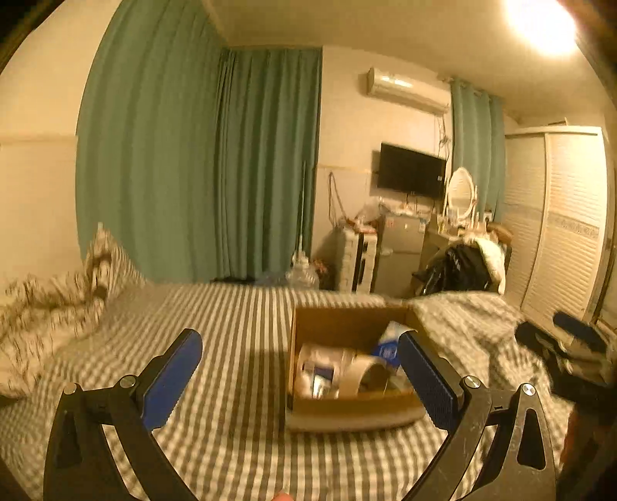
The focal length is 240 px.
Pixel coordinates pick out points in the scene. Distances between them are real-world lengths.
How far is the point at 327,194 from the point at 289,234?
20.37 inches

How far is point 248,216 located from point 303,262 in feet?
2.667

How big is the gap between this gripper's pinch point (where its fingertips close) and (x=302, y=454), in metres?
0.242

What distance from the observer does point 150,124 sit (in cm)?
84.6

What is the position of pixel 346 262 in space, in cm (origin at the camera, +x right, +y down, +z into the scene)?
(35.1, -0.9, 176.2)

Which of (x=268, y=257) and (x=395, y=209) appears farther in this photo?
(x=268, y=257)

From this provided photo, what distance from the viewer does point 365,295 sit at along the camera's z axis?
64.9 cm

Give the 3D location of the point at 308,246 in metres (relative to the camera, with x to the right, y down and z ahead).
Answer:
(0.079, -0.160, 2.173)

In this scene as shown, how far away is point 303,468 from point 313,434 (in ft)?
0.188

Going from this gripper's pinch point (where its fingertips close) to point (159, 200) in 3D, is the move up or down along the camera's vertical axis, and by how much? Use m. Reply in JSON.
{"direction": "up", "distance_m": 0.374}

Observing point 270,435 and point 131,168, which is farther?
point 131,168

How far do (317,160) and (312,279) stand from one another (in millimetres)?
1071

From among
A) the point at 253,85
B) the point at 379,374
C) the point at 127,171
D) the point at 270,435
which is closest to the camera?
the point at 270,435

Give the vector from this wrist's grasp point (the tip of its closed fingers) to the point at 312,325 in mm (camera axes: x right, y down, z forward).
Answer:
(22, 72, 269)

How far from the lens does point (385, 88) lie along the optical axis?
62.44 inches

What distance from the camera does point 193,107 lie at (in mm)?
1267

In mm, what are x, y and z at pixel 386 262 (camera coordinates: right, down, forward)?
(683, -13, 1790)

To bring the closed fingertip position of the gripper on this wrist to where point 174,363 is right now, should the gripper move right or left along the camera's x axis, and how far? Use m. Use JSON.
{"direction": "left", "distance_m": 0.050}

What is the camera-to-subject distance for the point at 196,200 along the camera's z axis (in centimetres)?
160.2

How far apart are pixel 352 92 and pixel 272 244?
65.09 inches

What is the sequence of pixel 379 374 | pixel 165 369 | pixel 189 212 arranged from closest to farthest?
pixel 165 369 < pixel 379 374 < pixel 189 212

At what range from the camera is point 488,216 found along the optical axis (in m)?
1.927

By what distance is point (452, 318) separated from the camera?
1.681 feet

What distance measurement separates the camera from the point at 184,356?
3.45 inches

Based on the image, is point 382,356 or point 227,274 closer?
point 382,356

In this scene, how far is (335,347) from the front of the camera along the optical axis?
1.381 ft

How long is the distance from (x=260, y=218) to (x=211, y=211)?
0.449m
